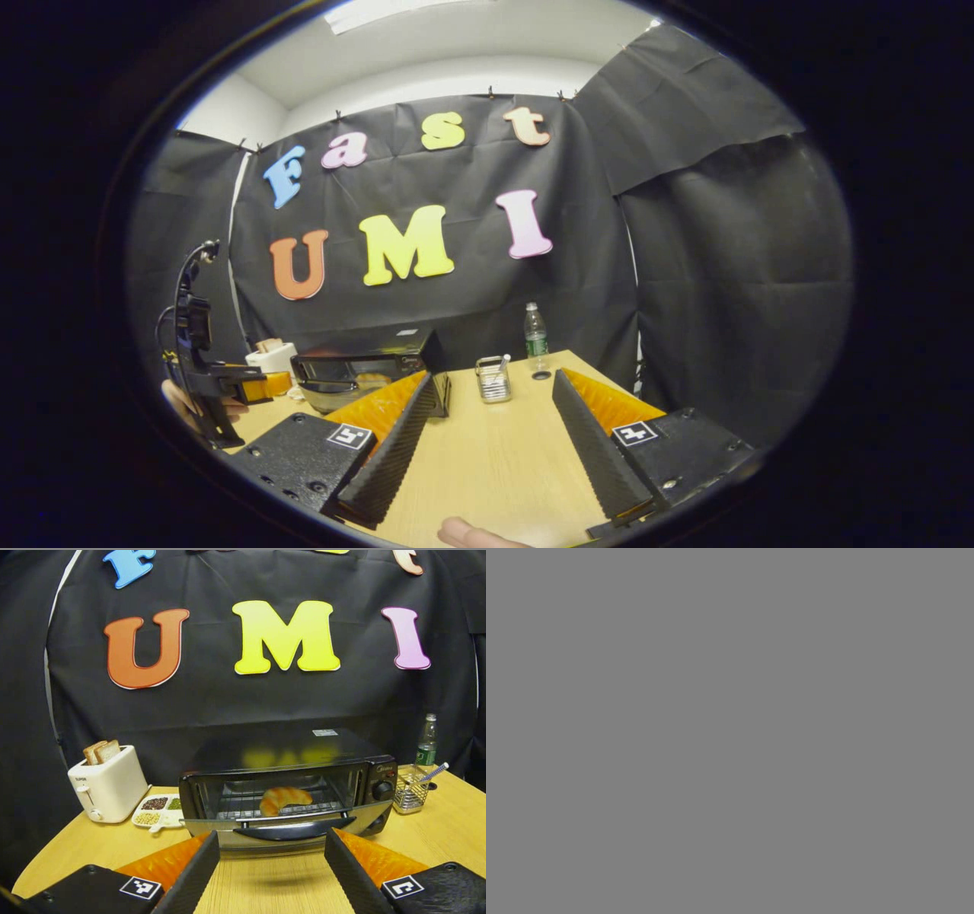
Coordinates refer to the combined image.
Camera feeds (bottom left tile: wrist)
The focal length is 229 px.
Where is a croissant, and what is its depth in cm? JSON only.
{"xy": [286, 799], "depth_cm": 36.7}
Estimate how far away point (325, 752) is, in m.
0.35
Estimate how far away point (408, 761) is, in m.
0.73
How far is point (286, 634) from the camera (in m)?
0.63
